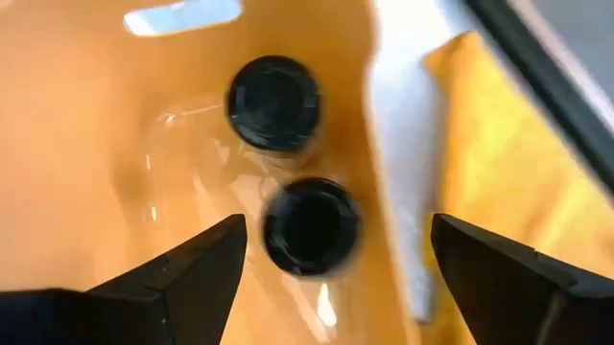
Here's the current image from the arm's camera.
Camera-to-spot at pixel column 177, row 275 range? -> 0.064 meters.
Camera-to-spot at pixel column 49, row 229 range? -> 0.169 meters.
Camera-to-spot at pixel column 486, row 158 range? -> 0.216 meters.
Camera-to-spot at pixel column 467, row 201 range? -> 0.209 meters.
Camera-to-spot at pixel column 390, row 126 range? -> 0.247 meters.
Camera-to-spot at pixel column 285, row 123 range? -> 0.139 meters.
